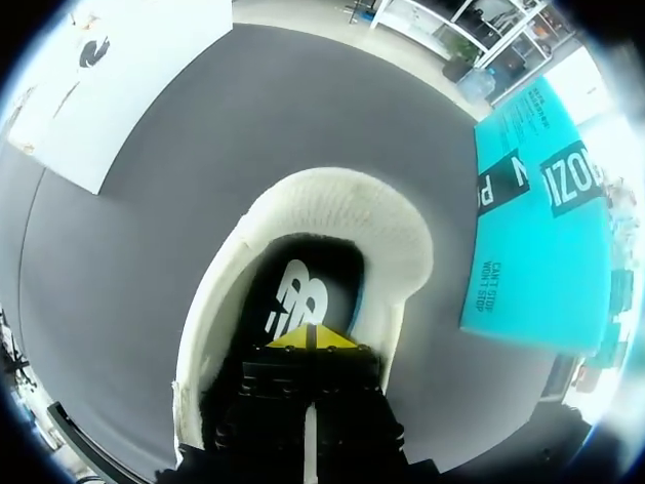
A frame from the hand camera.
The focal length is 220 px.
- Compute the depth of pixel column 198, row 95 in camera coordinates. In millimetres, please.
- About 154 mm
- Is pixel column 197, row 190 more than 200 mm from where the picture was taken?
- No
- Estimate the camera's range to pixel column 136, row 279. In millimetres, please.
- About 124 mm
- is pixel column 138, row 293 more distant from the lens than pixel column 445, row 164
- No
- How much distance lies between pixel column 198, row 95 and pixel column 412, row 142, point to point in millimetres?
- About 224 mm
- Give the depth of pixel column 412, row 142 relative to the camera. In millimetres, please.
- About 193 mm
- the depth at pixel column 427, row 373 in millimetres?
- About 162 mm
